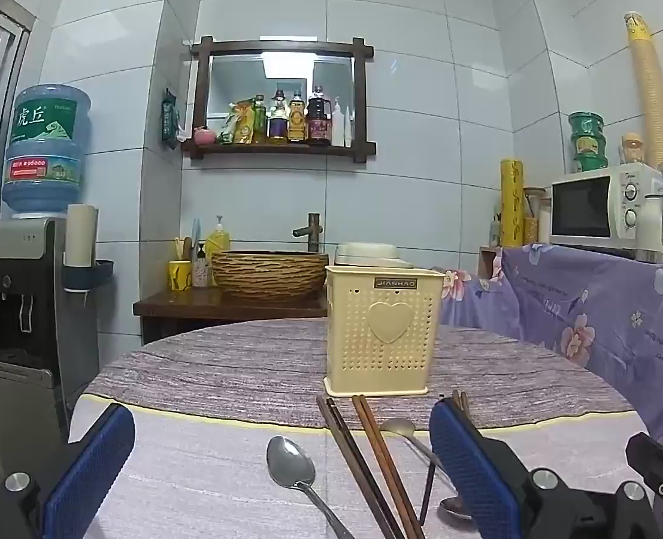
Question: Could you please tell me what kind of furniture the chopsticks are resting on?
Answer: A round table

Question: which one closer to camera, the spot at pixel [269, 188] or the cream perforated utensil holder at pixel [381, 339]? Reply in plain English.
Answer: The cream perforated utensil holder at pixel [381, 339] is nearer the lens.

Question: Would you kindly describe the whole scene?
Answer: Spoons and chopsticks lie on a round, covered table, with a cream perforated basket standing behind them. A washbasin and a mirror with a shelf of bottles are against the tiled wall at the back. A water dispenser is on the left, and a microwave sits on a surface draped in purple floral cloth on the right.

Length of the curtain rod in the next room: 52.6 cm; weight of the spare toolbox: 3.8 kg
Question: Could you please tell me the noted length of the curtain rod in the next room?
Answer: 52.6 cm

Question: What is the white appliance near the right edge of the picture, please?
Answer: A microwave oven

